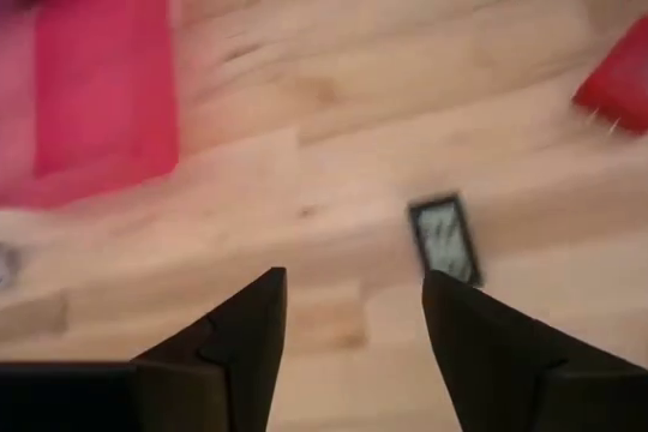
**If a strip of tape covers one side edge of the picture far enough to hide the red block at pixel (643, 88) but not the black rectangle, which edge is it on: left or right?**
right

**If I drag the red block at pixel (643, 88) straight away from the black rectangle, which way does it move in the image, right or left?**
right

